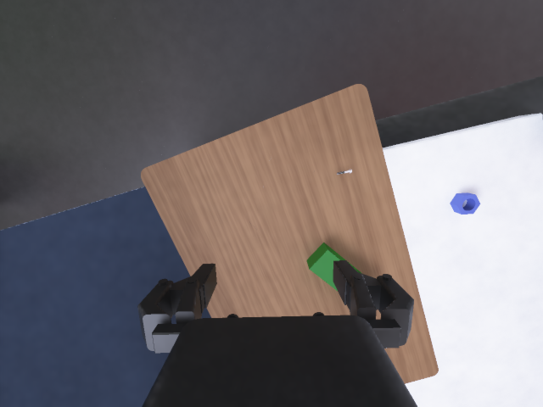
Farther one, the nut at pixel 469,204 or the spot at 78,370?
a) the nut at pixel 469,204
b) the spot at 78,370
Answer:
b
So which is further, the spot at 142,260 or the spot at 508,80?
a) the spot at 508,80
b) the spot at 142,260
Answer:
a
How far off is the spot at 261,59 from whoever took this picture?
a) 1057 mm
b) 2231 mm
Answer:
a
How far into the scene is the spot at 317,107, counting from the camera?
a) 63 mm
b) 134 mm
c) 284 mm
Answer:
c
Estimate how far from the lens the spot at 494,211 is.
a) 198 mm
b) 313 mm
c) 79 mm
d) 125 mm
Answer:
b
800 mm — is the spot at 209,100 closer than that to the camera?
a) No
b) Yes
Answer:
a
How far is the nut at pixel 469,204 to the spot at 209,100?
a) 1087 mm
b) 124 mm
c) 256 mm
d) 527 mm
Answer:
a
